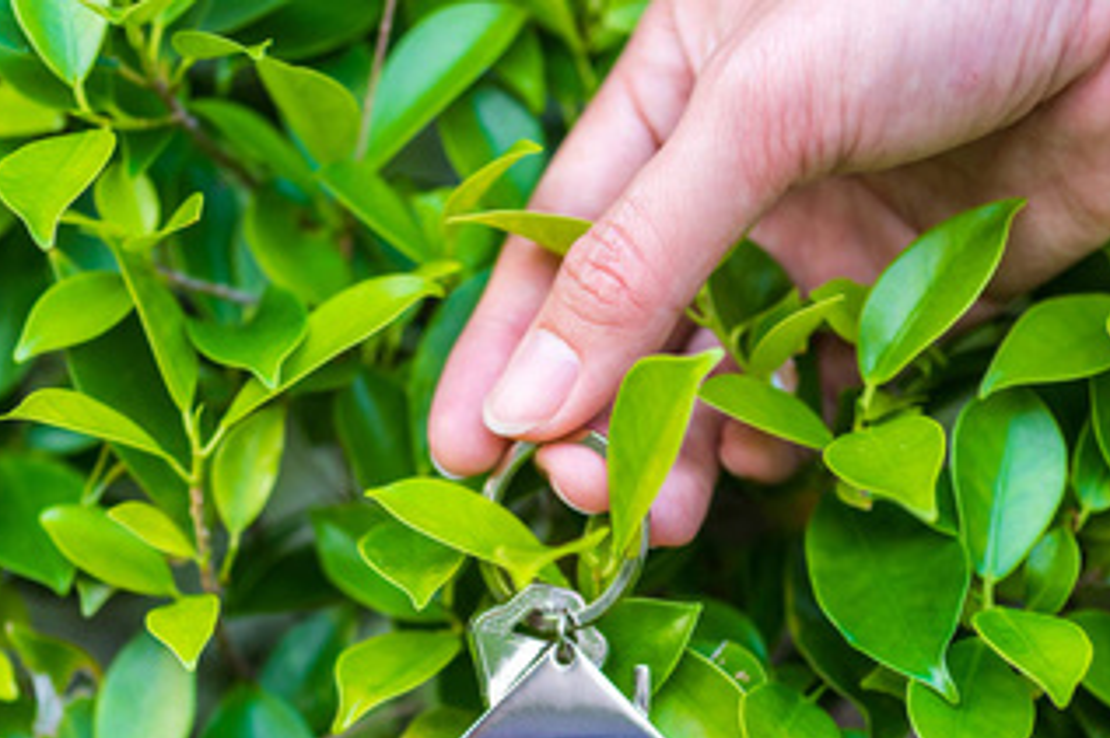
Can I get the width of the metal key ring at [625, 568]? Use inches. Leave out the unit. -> 1.0
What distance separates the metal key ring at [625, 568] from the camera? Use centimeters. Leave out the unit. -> 29.9
